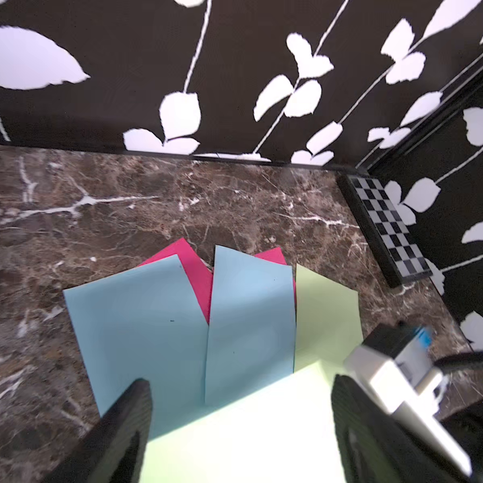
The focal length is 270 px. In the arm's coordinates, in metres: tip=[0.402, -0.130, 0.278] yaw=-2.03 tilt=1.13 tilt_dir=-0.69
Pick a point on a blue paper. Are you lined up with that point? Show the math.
Blue paper: pixel (251, 334)
Where the gripper would land if it went straight down: (130, 420)
Offset right in the picture ≈ 0.149 m
Offset up in the picture ≈ 0.103 m
Picture right, in the arm's axes = (cos(yaw), sin(yaw)) = (cos(-2.03), sin(-2.03)) = (-0.443, -0.896)
Picture up, in the arm's axes = (-sin(yaw), cos(yaw)) = (0.896, -0.443)
Move = offset right × picture right + offset up × picture up = 0.149 × (-0.443, -0.896) + 0.103 × (0.896, -0.443) = (0.026, -0.179) m
Target = tip + move = (0.402, -0.130) + (0.026, -0.179) = (0.428, -0.309) m
Length of the move = √(0.026² + (-0.179)²) = 0.181 m
Lined up (within 0.02 m)? 0.181 ≥ 0.02, so no
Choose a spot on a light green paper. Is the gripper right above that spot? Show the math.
Light green paper: pixel (329, 334)
Where the gripper would land if it went straight down: (130, 420)
Offset right in the picture ≈ 0.303 m
Offset up in the picture ≈ 0.122 m
Picture right, in the arm's axes = (cos(yaw), sin(yaw)) = (cos(-2.03), sin(-2.03)) = (-0.443, -0.896)
Picture up, in the arm's axes = (-sin(yaw), cos(yaw)) = (0.896, -0.443)
Move = offset right × picture right + offset up × picture up = 0.303 × (-0.443, -0.896) + 0.122 × (0.896, -0.443) = (-0.025, -0.326) m
Target = tip + move = (0.402, -0.130) + (-0.025, -0.326) = (0.377, -0.456) m
Length of the move = √((-0.025)² + (-0.326)²) = 0.327 m
Lined up (within 0.02 m)? 0.327 ≥ 0.02, so no
